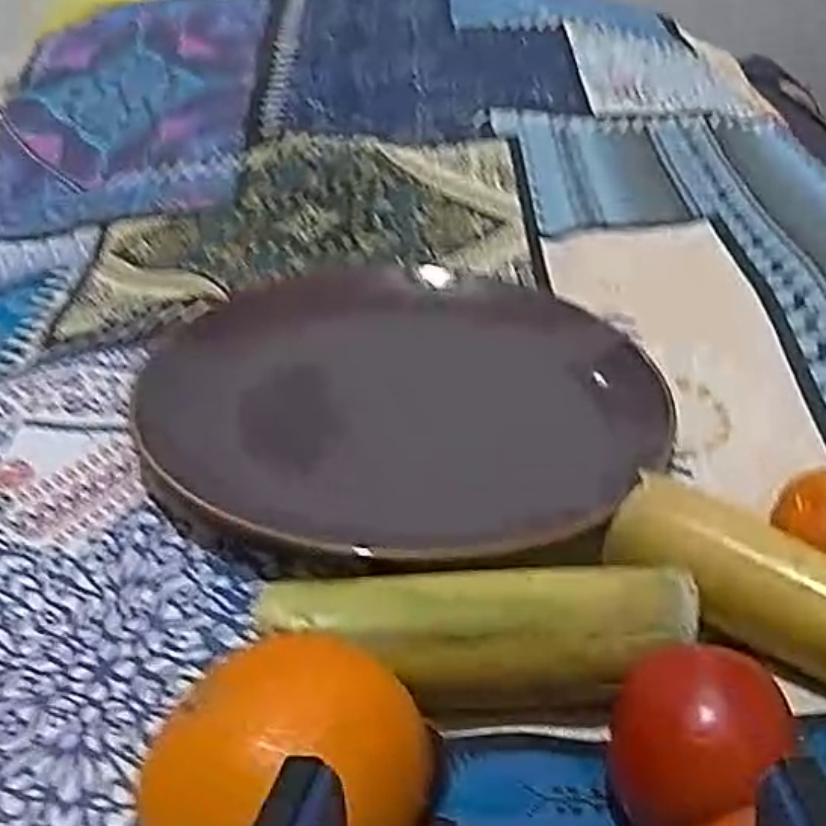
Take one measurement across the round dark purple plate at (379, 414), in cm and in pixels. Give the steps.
Actual size ≈ 19.0 cm
Opposite edges: (133, 412), (673, 421)
Size in pixels = √((673 - 133)² + (421 - 412)²) = 540 px
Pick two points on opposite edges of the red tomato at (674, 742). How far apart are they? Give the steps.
Actual size ≈ 4.4 cm
Opposite edges: (609, 777), (779, 688)
Size in pixels = √((779 - 609)² + (777 - 688)²) = 192 px
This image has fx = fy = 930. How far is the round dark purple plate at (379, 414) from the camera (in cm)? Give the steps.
Distance from the camera = focal length · actual size / size in pixels = 930 · 19.0 / 540 = 32.7 cm
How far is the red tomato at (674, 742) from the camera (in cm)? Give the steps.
Distance from the camera = focal length · actual size / size in pixels = 930 · 4.4 / 192 = 21.3 cm
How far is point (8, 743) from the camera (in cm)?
20.4
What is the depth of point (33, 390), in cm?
31.4
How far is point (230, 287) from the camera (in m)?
0.385
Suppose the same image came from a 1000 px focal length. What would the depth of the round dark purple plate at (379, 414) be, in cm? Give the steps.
Distance from the camera = focal length · actual size / size in pixels = 1000 · 19.0 / 540 = 35.2 cm
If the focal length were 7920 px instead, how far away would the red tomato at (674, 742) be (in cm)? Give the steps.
Distance from the camera = focal length · actual size / size in pixels = 7920 · 4.4 / 192 = 181.5 cm
